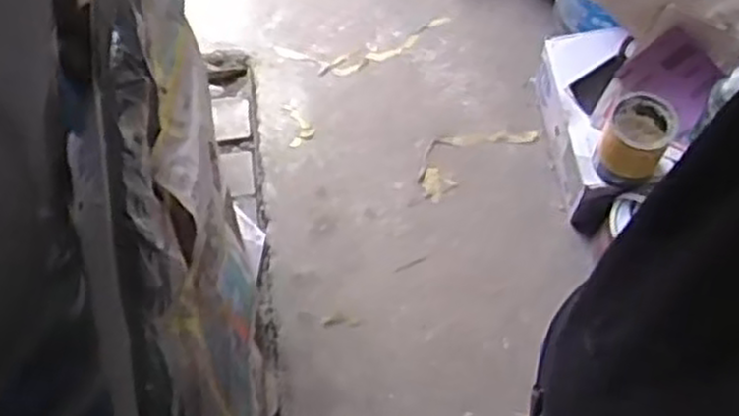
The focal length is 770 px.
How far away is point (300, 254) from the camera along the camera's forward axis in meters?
1.524

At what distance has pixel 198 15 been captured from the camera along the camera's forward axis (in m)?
1.744

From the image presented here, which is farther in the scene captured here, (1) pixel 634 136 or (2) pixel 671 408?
(1) pixel 634 136

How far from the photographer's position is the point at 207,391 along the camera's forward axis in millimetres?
950

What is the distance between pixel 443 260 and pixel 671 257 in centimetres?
120.1

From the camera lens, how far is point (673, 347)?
33.2cm

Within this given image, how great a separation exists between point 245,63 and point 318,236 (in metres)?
0.465

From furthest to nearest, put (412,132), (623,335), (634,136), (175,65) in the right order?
(412,132) → (634,136) → (175,65) → (623,335)

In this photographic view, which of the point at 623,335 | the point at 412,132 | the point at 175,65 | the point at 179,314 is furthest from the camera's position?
the point at 412,132

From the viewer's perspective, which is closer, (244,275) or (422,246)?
(244,275)

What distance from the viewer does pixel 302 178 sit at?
1585 millimetres

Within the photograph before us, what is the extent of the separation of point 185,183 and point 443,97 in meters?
0.927

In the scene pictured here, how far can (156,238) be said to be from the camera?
0.731 m

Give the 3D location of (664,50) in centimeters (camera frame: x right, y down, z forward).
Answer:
(56.0, -29.9, 145.0)

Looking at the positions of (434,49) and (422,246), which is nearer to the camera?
(422,246)

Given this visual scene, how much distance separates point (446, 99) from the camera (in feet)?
5.573

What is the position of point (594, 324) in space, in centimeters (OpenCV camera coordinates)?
(12.3, 6.4, 41.9)

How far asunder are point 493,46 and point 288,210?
625 millimetres

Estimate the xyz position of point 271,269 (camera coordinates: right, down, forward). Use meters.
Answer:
(-0.194, 0.122, 1.521)

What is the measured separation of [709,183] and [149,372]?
529 millimetres

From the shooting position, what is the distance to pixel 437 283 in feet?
4.982

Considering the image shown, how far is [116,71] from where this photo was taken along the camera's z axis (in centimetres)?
69.2

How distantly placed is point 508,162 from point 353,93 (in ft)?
1.227
